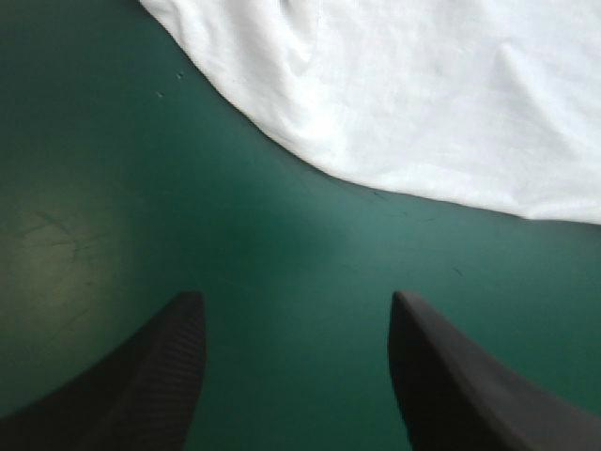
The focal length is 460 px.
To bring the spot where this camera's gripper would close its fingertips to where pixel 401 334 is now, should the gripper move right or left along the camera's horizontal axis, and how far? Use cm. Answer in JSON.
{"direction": "right", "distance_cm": 2.3}

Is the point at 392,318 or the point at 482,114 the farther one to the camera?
the point at 482,114

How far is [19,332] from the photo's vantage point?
24.3 cm

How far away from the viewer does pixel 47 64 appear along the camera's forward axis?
23.5 centimetres

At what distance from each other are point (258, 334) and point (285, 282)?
32 mm

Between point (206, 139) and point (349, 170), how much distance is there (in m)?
0.077

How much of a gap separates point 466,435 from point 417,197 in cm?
18.6

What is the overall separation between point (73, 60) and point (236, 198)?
0.349ft

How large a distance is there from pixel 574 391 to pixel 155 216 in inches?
9.85

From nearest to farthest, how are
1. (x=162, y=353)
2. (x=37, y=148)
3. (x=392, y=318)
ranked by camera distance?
(x=162, y=353) → (x=392, y=318) → (x=37, y=148)

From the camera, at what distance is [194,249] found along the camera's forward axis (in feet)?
0.805

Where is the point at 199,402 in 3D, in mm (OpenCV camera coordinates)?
(-52, 108, 251)

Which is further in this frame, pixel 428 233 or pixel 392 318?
pixel 428 233

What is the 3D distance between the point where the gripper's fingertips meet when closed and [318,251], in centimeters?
13.0

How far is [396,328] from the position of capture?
0.112 meters

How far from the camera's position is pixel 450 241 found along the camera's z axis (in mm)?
253

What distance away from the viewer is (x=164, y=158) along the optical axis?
24.1 centimetres

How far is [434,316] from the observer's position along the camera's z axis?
0.102 metres

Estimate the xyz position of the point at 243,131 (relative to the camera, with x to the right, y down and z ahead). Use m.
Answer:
(-0.028, -0.037, 0.243)

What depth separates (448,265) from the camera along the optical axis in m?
0.254

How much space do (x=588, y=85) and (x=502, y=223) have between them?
8.6 centimetres

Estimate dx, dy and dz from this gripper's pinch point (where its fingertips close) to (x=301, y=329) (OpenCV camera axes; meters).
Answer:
(0.001, 0.037, 0.131)

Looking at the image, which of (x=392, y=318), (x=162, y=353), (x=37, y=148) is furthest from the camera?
(x=37, y=148)

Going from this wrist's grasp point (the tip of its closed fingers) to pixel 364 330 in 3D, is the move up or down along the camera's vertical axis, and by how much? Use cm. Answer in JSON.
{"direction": "down", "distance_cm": 3.8}

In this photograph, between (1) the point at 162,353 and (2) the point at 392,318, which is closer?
(1) the point at 162,353

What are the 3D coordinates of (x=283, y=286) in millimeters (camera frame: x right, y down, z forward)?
(-7, 45, 249)

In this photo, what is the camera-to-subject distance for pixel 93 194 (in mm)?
241
